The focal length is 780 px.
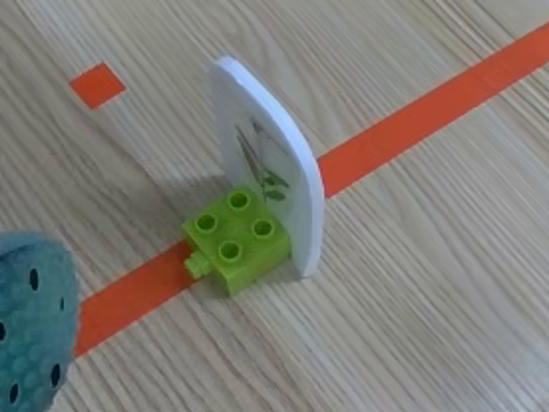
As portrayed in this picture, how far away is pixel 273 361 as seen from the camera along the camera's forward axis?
0.321 meters

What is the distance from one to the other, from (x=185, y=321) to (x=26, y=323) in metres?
0.216

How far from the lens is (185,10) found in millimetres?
410

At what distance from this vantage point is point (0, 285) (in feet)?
0.362

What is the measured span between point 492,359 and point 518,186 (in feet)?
0.289

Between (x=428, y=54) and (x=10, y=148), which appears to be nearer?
(x=10, y=148)

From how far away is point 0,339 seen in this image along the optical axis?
0.367ft

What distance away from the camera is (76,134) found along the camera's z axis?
1.228ft

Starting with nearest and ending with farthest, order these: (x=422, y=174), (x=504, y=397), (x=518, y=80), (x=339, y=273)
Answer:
1. (x=504, y=397)
2. (x=339, y=273)
3. (x=422, y=174)
4. (x=518, y=80)

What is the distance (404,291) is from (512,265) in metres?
0.051

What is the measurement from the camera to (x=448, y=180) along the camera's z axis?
361 millimetres

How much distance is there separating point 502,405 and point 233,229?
0.435ft

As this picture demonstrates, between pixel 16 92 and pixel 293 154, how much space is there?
0.586ft

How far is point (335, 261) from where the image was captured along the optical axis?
34.2 centimetres

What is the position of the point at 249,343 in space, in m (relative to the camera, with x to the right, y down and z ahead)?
(-0.010, 0.057, 0.324)

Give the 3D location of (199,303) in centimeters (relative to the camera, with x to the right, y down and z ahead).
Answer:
(-3.0, 4.1, 33.3)

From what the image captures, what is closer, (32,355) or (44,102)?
(32,355)

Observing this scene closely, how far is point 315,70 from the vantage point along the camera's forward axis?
0.392 meters

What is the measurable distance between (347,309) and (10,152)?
0.546 ft

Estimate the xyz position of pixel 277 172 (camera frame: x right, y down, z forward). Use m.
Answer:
(0.002, -0.012, 0.289)

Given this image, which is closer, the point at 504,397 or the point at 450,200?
the point at 504,397

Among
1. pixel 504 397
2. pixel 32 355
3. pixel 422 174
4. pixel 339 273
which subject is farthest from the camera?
pixel 422 174

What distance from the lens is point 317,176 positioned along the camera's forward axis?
0.271 metres
